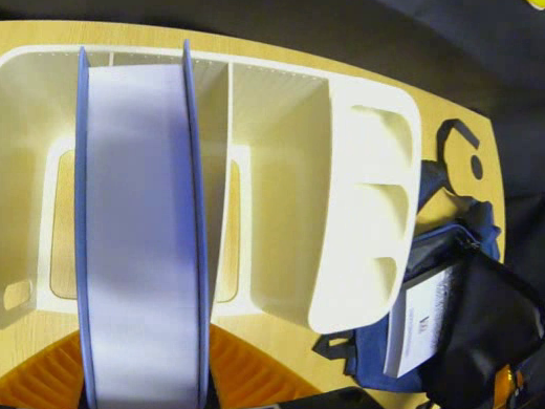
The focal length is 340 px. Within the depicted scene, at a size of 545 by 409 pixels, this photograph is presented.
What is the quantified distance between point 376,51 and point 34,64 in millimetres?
451

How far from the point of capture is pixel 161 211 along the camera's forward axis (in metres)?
0.11

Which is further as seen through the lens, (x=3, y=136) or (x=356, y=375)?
(x=356, y=375)

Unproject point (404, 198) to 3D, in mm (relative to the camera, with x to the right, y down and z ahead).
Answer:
(119, -4, 280)

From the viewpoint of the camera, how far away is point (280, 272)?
31.1 cm

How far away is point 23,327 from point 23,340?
0.058 ft

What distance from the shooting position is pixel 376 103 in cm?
25.3

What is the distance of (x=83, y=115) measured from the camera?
0.320 ft

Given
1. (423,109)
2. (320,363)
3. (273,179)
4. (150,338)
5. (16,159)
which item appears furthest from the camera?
(423,109)

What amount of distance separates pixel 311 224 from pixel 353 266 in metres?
0.05

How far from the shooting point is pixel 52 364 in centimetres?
8.6

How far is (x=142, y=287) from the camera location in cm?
10.0

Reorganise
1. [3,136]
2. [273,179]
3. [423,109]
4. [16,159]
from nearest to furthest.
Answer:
1. [3,136]
2. [16,159]
3. [273,179]
4. [423,109]

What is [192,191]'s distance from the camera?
0.366 ft

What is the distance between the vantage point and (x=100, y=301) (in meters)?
0.09

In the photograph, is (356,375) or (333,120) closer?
(333,120)

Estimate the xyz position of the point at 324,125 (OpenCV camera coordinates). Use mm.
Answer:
(43, -67, 252)

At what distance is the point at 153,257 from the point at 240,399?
0.06m

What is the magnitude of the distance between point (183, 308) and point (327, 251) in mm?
164

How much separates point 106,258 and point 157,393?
5.8 centimetres

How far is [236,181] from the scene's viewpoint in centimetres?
38.2

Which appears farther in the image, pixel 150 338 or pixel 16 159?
pixel 16 159

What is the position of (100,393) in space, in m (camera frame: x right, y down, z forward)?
(-0.050, 0.076, 0.086)
